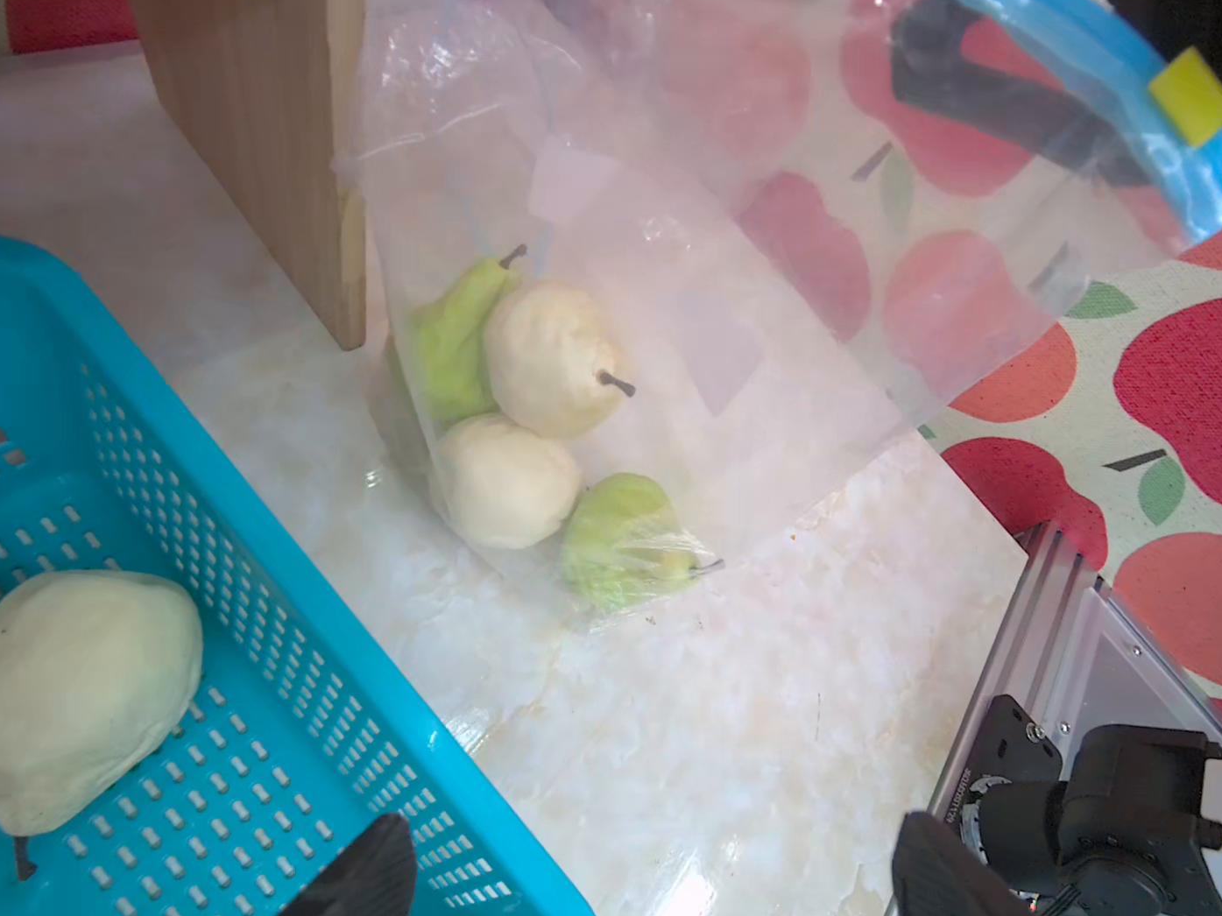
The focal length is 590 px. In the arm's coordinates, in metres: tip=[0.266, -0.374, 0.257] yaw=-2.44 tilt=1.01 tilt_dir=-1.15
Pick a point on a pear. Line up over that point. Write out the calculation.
Pear: at (451, 322)
Going straight down, the gripper lands at: (504, 836)
Error right in the image: about -0.049 m
Error up in the image: about 0.192 m
Image right, in the arm's axes = (cos(yaw), sin(yaw)) = (cos(-2.44), sin(-2.44)) = (-0.764, -0.645)
Image up, in the arm's axes = (-sin(yaw), cos(yaw)) = (0.645, -0.764)
Move = error right * image right + error up * image up = -0.049 * (-0.764, -0.645) + 0.192 * (0.645, -0.764) = (0.161, -0.115) m
New position = tip + move = (0.266, -0.374) + (0.161, -0.115) = (0.427, -0.489) m
Distance to move = sqrt(0.161^2 + (-0.115)^2) = 0.198 m
Lined up already (within 0.02 m)? 0.198 >= 0.02, so no
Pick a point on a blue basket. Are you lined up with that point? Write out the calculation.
Blue basket: at (13, 435)
Going straight down, the gripper lands at: (504, 836)
Error right in the image: about -0.213 m
Error up in the image: about 0.143 m
Image right, in the arm's axes = (cos(yaw), sin(yaw)) = (cos(-2.44), sin(-2.44)) = (-0.764, -0.645)
Image up, in the arm's axes = (-sin(yaw), cos(yaw)) = (0.645, -0.764)
Move = error right * image right + error up * image up = -0.213 * (-0.764, -0.645) + 0.143 * (0.645, -0.764) = (0.255, 0.028) m
New position = tip + move = (0.266, -0.374) + (0.255, 0.028) = (0.521, -0.346) m
Distance to move = sqrt(0.255^2 + 0.028^2) = 0.257 m
Lined up (within 0.02 m)? 0.257 >= 0.02, so no
